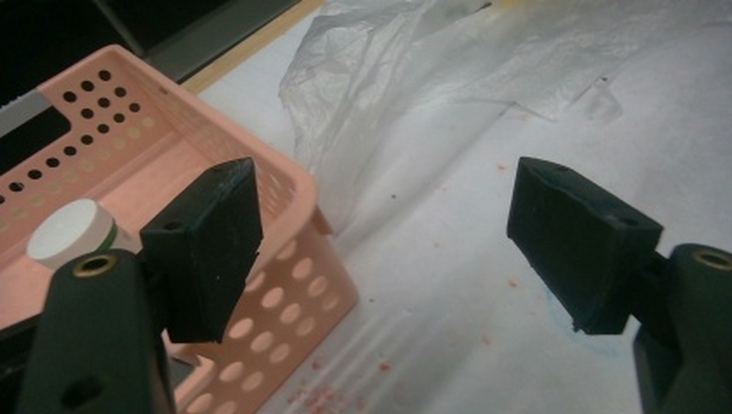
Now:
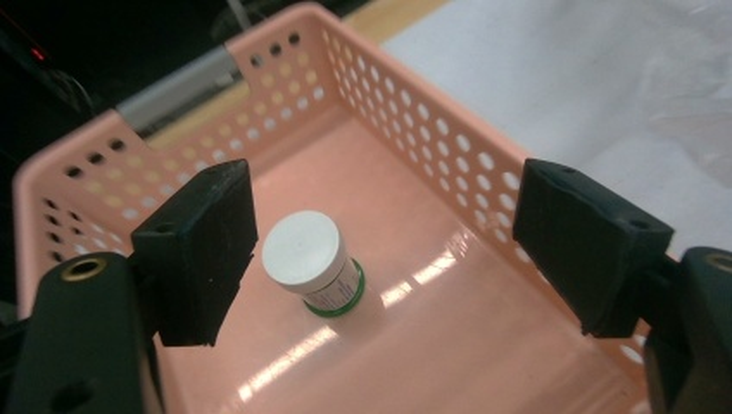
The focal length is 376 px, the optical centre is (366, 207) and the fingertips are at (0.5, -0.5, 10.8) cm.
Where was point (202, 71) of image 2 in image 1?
[13, 110]
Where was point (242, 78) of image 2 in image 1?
[60, 113]
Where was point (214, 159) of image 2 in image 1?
[47, 191]
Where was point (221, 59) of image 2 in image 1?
[31, 98]
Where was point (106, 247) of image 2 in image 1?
out of view
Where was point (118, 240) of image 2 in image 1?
out of view
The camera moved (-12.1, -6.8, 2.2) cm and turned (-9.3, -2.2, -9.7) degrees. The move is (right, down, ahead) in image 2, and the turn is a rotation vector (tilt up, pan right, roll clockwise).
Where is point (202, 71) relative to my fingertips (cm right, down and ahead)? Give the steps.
Same point in image 1: (13, 110)
Lens distortion: small
Corrected for the turn = (13, 110) rotated by (9.3, 2.2, 9.7) degrees = (43, -14)
Parallax in x = 43 − 202 = -159 px
Pixels from centre = 43 − 366 = -323 px
Depth = (focal length × move right − pixels from centre × move ahead) / parallax = (376 × (-12.1) − (-323) × 2.2) / (-159) = (-4549.6 − (-710.6)) / (-159) = -3839 / (-159) = 24.1 cm
Right of the camera = (x − centre x) × depth / focal length = (202 − 366) × 24.1 / 376 = -10.5 cm
Down from the camera = (y − centre y) × depth / focal length = (71 − 207) × 24.1 / 376 = -8.7 cm
Offset = (right, down, depth) − fingertips = (-10.5, -8.7, 24.1) − (0.5, -0.5, 10.8) = (-11.0, -8.2, 13.3) cm
Is that point where the fingertips would close? no
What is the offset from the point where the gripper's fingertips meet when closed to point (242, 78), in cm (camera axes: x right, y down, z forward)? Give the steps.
Same point in image 1: (60, 113)
Lens distortion: small
Corrected for the turn = (60, 113) rotated by (9.3, 2.2, 9.7) degrees = (90, -3)
Parallax in x = 90 − 242 = -152 px
Pixels from centre = 90 − 366 = -276 px
Depth = (focal length × move right − pixels from centre × move ahead) / parallax = (376 × (-12.1) − (-276) × 2.2) / (-152) = (-4549.6 − (-607.2)) / (-152) = -3942.4 / (-152) = 25.9 cm
Right of the camera = (x − centre x) × depth / focal length = (242 − 366) × 25.9 / 376 = -8.5 cm
Down from the camera = (y − centre y) × depth / focal length = (78 − 207) × 25.9 / 376 = -8.9 cm
Offset = (right, down, depth) − fingertips = (-8.5, -8.9, 25.9) − (0.5, -0.5, 10.8) = (-9.0, -8.4, 15.1) cm
Is that point where the fingertips would close? no
